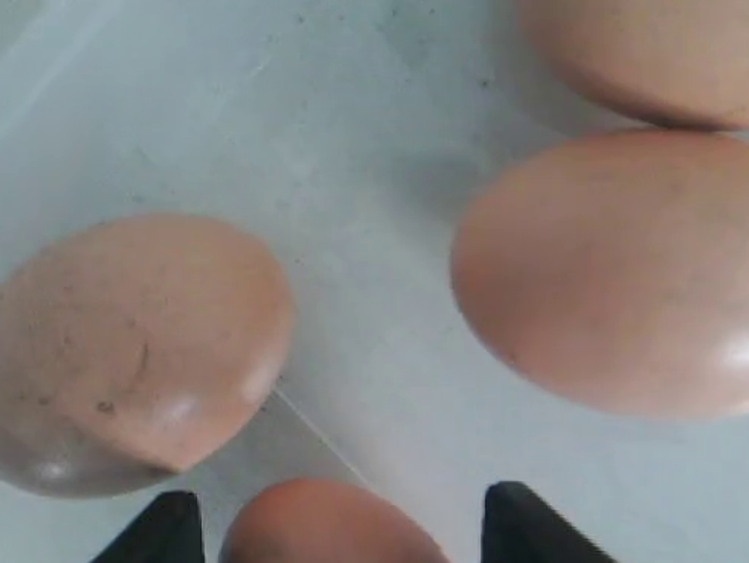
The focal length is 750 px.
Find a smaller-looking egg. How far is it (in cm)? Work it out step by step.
Position in the image: (132, 345)
Opposite edges: (75, 236), (170, 473)
Size in pixels = √((170 − 75)² + (473 − 236)²) = 255 px
Real size ≈ 4.1 cm
Depth = focal length × real size ÷ size in pixels = 750 × 4.1 ÷ 255 = 12.1 cm
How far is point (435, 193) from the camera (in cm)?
14.3
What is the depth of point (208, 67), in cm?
14.3
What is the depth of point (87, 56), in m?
0.145
